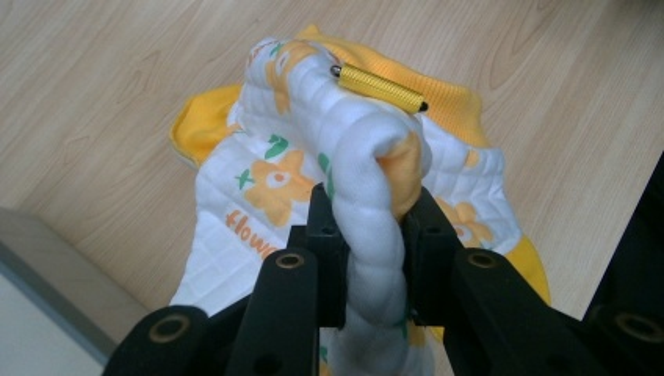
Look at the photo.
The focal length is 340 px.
How much farther than the surface at x=212, y=351 is the surface at x=50, y=351 from the camera? Answer in cm. No need to be exact.
17 centimeters
The surface at x=141, y=143 or the surface at x=398, y=314, which one's closer?
The surface at x=398, y=314
How far into the scene is the surface at x=533, y=105, counting from the camera? Answer in cm. No need to be exact.
27 centimeters
